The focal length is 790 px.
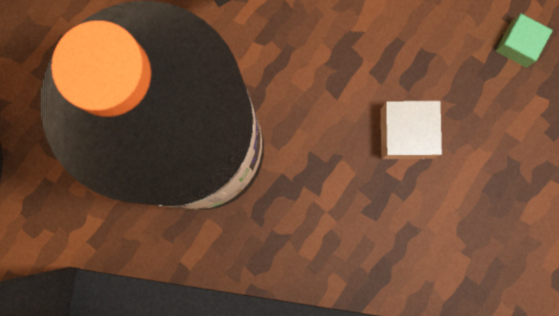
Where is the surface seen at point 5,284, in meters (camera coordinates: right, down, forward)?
(-0.146, 0.067, 0.423)

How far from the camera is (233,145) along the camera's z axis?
1.105 feet

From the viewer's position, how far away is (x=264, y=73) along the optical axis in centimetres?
57.5

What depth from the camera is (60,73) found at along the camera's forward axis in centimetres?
26.1

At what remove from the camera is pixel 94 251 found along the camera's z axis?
0.567 m

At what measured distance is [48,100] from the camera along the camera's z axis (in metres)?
0.325

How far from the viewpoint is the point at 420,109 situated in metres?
0.534

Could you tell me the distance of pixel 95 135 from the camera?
0.296 meters

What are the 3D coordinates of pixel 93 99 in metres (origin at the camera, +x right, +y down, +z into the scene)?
(-0.061, -0.019, 0.260)

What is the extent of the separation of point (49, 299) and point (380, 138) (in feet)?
0.825

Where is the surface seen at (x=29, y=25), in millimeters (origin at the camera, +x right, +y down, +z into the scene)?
(-184, -98, 580)

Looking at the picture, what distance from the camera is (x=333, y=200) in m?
0.567

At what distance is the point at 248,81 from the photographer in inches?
22.62
